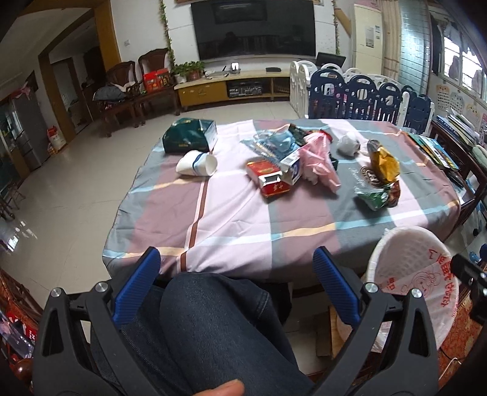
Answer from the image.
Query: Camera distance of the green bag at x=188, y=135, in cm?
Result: 54.5 cm.
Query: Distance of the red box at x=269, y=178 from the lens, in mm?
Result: 393 mm.
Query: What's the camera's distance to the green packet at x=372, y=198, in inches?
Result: 12.3 in.
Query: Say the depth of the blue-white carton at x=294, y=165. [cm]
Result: 37.6 cm.
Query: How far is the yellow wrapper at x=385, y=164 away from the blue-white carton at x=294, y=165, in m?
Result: 0.260 m.
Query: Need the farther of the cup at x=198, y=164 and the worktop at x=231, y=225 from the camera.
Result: The cup.
